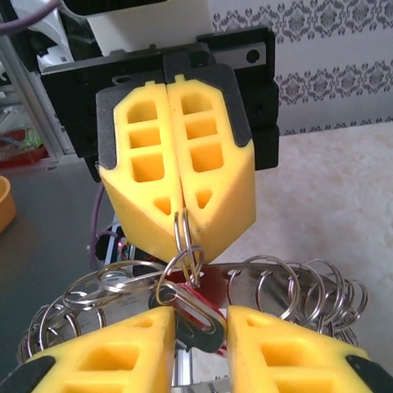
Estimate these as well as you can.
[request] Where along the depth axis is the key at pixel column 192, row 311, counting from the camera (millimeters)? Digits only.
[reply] 97
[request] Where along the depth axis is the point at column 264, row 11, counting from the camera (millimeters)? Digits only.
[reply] 593
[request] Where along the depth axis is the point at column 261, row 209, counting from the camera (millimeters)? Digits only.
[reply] 530
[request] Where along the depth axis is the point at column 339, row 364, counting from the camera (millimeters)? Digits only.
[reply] 60
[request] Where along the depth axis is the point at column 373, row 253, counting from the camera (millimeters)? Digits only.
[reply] 437
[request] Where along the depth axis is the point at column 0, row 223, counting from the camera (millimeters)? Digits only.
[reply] 557
